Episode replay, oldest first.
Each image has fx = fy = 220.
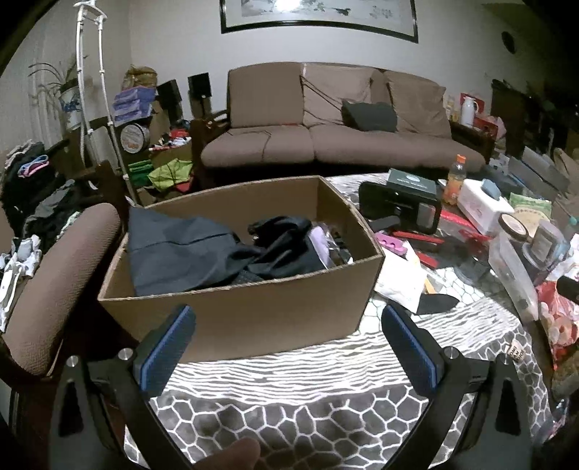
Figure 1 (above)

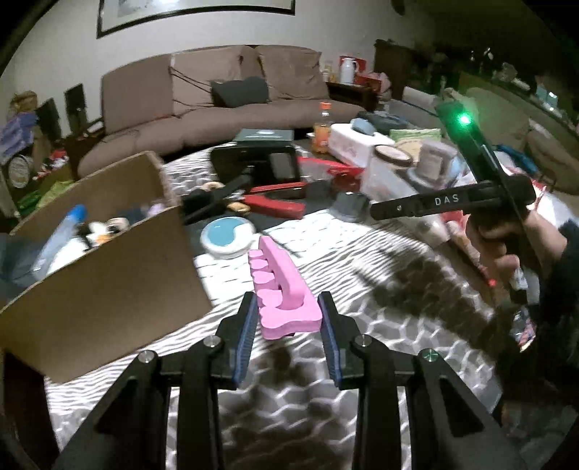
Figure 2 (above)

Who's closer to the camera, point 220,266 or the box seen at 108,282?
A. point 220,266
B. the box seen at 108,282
B.
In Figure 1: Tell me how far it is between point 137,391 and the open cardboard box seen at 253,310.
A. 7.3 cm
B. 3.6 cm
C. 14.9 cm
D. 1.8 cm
C.
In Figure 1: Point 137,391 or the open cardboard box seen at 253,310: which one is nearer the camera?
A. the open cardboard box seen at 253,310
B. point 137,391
B.
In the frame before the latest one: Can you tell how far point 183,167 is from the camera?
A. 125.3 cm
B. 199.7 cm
A.
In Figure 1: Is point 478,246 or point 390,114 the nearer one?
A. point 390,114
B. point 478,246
B.
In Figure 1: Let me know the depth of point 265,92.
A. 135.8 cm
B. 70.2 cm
A.
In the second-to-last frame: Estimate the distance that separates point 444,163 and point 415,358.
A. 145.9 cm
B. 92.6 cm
A.
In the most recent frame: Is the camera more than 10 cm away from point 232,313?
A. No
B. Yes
B.
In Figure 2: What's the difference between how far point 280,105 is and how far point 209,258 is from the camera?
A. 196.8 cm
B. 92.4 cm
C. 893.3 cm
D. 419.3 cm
B.
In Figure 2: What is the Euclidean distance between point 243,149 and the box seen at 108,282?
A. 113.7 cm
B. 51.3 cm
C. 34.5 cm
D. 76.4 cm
C.
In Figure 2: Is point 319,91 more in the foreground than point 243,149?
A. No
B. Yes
A.
